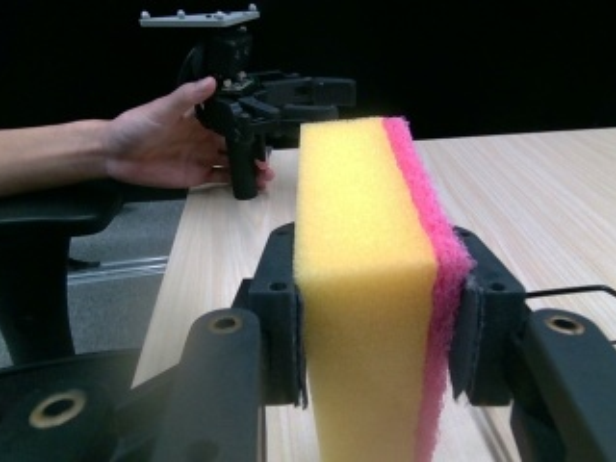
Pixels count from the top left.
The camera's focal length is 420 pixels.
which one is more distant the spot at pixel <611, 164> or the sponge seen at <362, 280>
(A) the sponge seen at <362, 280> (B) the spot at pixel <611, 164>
B

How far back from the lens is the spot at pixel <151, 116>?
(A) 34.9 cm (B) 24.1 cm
A

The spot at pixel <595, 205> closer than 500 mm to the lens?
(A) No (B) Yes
B

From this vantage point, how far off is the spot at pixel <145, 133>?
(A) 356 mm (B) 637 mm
A

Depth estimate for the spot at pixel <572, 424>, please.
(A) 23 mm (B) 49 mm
B

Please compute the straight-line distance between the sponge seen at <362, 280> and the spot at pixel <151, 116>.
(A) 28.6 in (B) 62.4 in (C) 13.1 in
C

